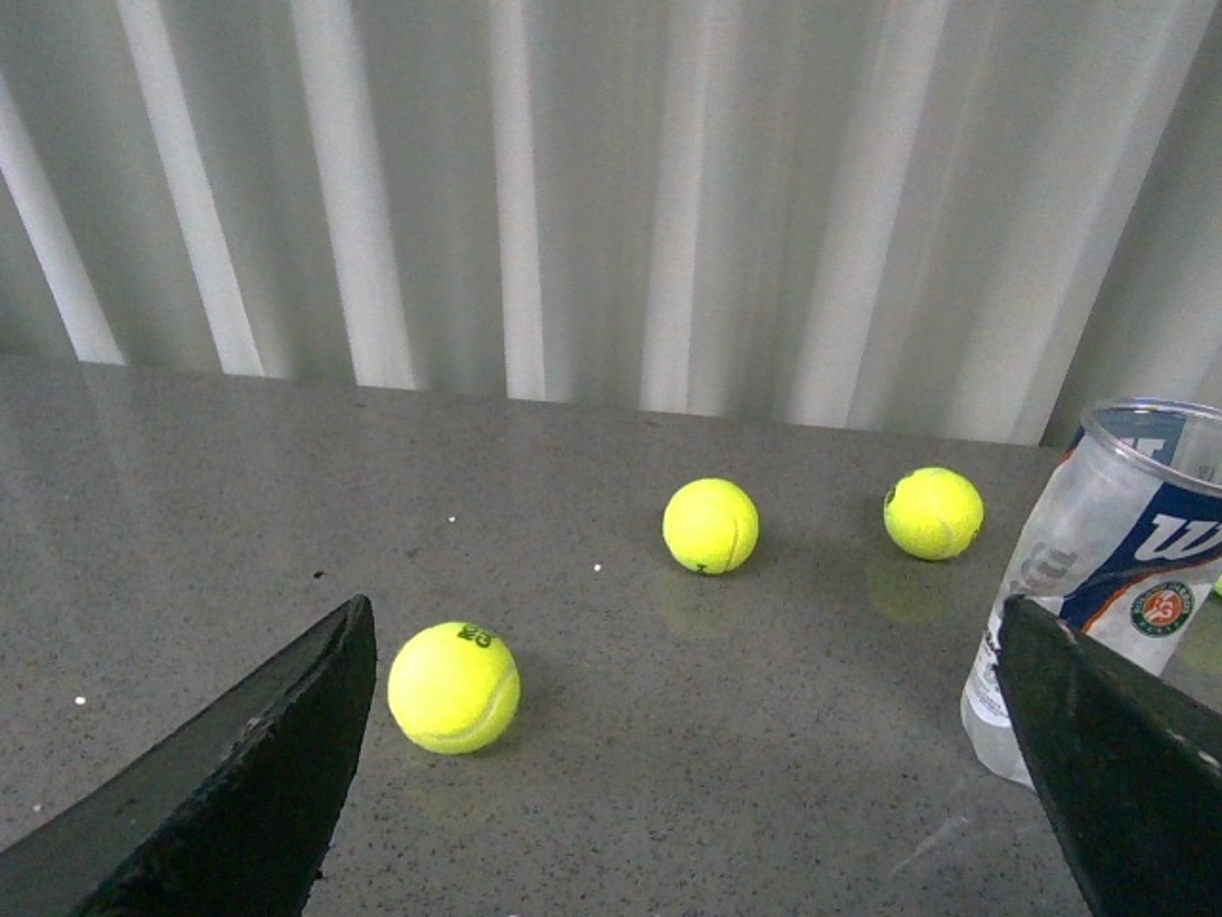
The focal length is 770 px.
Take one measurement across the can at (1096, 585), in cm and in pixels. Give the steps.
Real span ≈ 9.1 cm
Opposite edges: (1016, 546), (1185, 630)
Span in the image = √((1185 − 1016)² + (630 − 546)²) = 189 px
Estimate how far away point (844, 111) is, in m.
0.607
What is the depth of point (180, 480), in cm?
61.1
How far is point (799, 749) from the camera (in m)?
0.417
